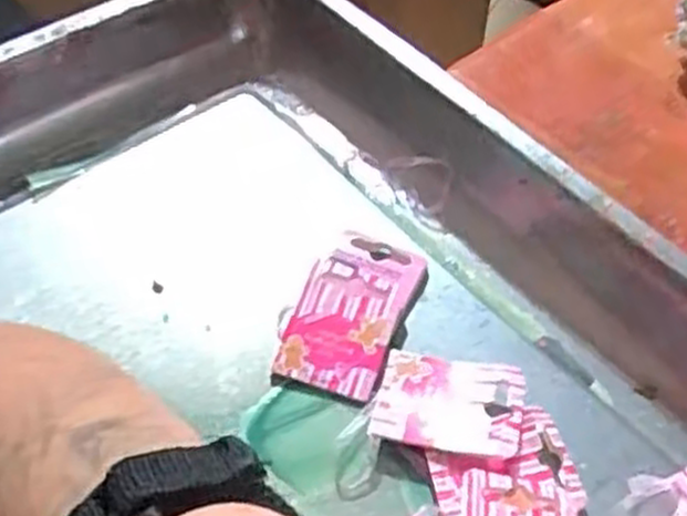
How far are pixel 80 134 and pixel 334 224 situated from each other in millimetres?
146

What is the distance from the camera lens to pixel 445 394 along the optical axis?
36.9 centimetres

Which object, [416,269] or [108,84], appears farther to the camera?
[108,84]

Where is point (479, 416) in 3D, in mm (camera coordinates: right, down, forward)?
(56, 66, 362)

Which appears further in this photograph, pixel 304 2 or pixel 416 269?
pixel 304 2

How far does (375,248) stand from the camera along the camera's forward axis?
1.410ft

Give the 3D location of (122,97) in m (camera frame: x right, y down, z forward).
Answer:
(-0.117, -0.084, 0.478)

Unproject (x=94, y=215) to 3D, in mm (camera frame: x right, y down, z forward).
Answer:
(-127, -21, 456)

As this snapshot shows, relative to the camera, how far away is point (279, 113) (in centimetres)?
49.8

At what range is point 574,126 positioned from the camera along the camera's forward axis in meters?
0.51

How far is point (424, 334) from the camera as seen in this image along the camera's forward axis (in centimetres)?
40.2

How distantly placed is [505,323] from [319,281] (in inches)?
3.47

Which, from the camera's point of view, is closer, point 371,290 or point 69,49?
point 371,290

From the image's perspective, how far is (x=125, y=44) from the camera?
478 mm

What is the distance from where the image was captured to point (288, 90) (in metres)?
0.51

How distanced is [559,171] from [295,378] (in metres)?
0.15

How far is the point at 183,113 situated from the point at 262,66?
5.2 cm

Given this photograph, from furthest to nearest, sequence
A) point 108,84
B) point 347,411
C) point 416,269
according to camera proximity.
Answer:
1. point 108,84
2. point 416,269
3. point 347,411

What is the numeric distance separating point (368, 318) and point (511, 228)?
0.292 feet

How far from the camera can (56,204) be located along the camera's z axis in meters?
0.45

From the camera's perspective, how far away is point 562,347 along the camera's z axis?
400mm

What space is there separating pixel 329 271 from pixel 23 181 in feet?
0.55

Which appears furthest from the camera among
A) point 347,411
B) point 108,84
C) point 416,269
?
point 108,84
